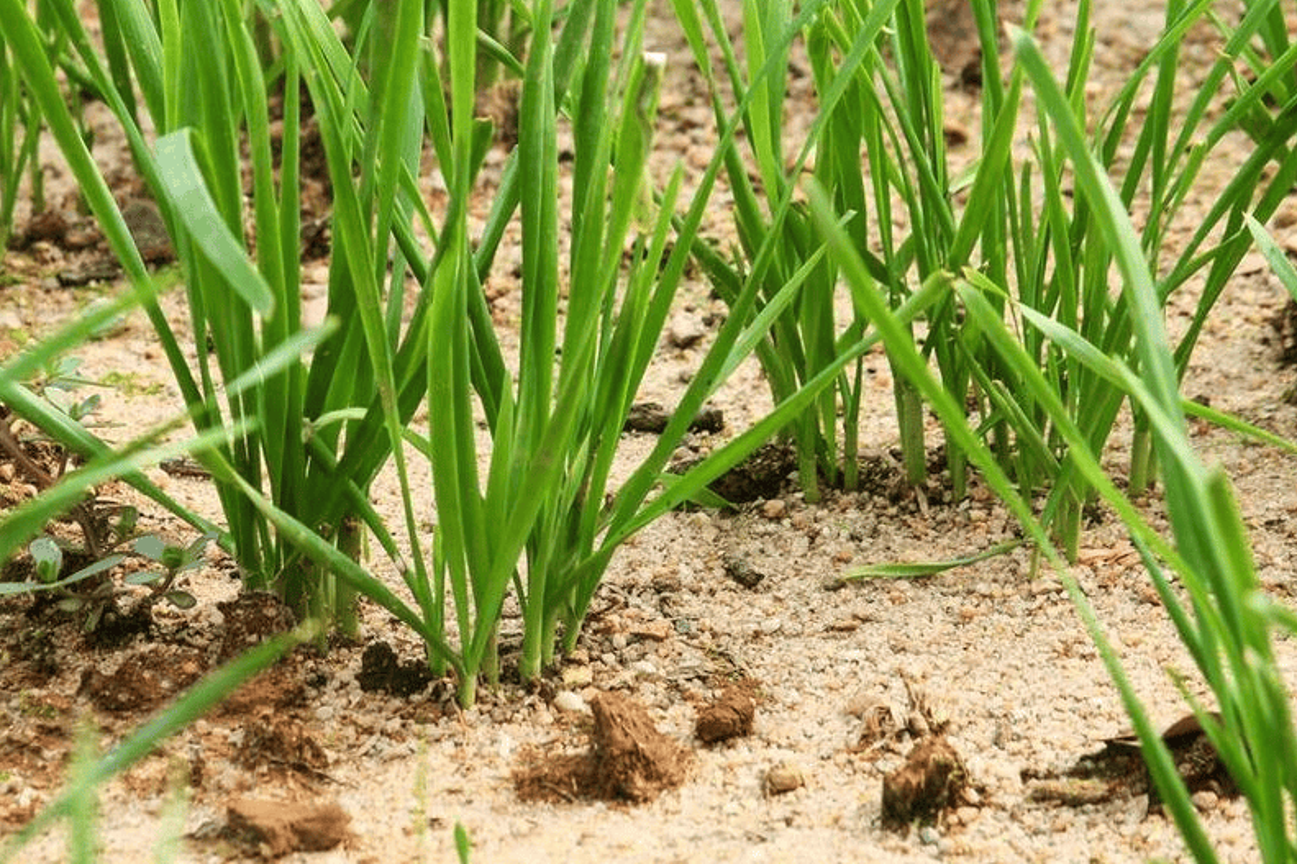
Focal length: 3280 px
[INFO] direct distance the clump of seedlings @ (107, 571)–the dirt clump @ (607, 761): 13.8 cm
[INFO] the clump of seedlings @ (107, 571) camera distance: 79.2 cm
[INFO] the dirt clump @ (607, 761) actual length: 3.7 cm
